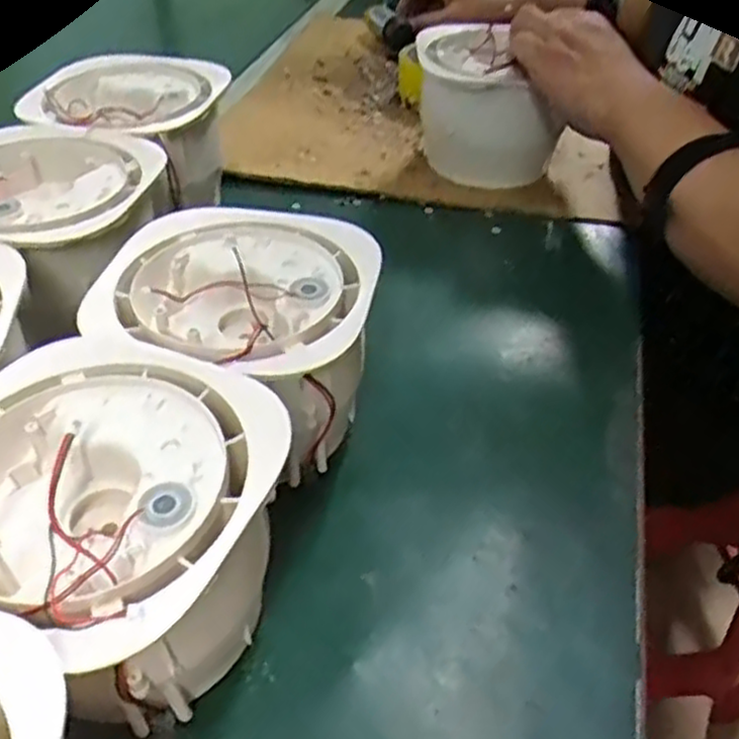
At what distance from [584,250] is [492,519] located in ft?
1.032

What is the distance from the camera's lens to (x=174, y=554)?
10.73 inches

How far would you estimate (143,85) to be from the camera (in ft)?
2.012

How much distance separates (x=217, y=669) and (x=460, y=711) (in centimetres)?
10.5

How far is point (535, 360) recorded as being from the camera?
498mm

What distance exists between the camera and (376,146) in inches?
29.57

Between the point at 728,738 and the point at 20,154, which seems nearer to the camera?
the point at 20,154

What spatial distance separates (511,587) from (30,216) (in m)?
0.340

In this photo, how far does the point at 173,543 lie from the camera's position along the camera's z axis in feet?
0.901

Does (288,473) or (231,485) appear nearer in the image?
(231,485)

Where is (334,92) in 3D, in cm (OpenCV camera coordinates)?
(-3.9, -30.8, 84.9)

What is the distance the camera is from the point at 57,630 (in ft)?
0.794

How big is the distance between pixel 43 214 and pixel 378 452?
241 millimetres

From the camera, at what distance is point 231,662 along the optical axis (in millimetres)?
329

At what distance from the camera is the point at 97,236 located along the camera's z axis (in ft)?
1.473

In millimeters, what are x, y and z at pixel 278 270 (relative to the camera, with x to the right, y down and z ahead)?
(-49, -54, 415)

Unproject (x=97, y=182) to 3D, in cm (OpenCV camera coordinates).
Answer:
(-17.3, -11.9, 48.7)

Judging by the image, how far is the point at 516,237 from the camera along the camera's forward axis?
0.640 metres

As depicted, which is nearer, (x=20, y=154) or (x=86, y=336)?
(x=86, y=336)

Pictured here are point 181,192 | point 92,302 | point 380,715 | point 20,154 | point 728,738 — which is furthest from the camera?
point 728,738

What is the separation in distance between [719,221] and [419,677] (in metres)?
0.332

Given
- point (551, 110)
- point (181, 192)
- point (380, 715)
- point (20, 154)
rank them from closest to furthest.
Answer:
point (380, 715), point (20, 154), point (181, 192), point (551, 110)

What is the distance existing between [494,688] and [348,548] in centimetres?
10.0
